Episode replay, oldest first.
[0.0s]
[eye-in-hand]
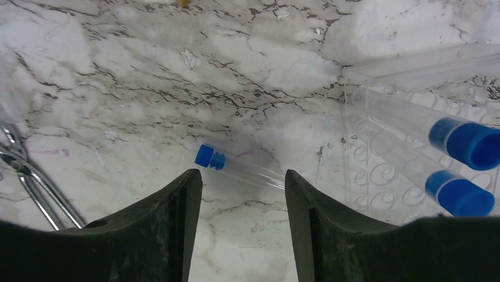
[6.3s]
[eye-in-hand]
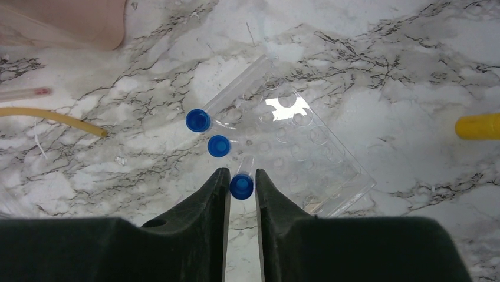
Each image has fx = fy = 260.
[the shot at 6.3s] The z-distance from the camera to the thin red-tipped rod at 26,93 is 24.0 centimeters.
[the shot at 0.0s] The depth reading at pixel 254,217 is 18.6 centimeters.
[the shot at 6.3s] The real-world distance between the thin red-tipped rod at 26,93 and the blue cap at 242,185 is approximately 24.5 centimeters.
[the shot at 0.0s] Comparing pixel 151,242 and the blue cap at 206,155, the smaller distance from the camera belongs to pixel 151,242.
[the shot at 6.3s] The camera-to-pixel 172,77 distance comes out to 23.5 centimeters.
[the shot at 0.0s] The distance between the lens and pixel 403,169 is 17.8 centimeters.
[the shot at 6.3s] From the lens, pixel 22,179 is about 24.1 centimeters away.
